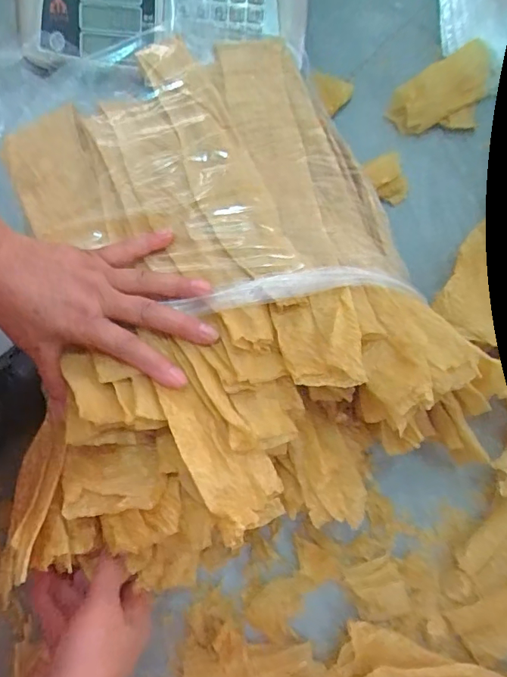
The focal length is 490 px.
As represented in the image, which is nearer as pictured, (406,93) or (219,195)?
(219,195)

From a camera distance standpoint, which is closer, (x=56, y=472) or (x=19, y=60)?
(x=56, y=472)

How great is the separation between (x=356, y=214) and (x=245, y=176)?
105mm

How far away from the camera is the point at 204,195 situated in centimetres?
40.6

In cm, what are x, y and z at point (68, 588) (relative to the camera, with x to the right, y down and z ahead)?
(-14.2, 19.2, 37.4)

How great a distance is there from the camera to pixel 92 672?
295mm

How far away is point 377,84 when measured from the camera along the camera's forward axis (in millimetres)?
611

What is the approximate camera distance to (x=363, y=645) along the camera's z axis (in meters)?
0.424

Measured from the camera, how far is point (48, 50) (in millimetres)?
577

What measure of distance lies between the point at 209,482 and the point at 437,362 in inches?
7.23

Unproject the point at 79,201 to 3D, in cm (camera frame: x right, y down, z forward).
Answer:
(-15.0, -11.8, 42.2)

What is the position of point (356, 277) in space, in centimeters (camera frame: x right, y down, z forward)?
(7.9, -4.7, 37.5)

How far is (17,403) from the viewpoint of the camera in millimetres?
425

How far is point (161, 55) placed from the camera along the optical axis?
470mm

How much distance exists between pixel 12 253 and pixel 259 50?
0.326 m

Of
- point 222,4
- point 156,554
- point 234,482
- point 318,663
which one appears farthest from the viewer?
point 222,4

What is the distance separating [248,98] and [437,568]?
0.478m

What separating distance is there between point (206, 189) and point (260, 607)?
37.3 centimetres

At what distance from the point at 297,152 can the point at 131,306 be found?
0.209 metres

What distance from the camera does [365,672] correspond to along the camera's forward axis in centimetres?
42.2

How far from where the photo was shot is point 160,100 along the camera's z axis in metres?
0.446

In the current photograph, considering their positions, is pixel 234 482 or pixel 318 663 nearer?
pixel 234 482

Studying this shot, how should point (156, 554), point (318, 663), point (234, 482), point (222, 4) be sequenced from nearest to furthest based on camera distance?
point (234, 482) → point (156, 554) → point (318, 663) → point (222, 4)
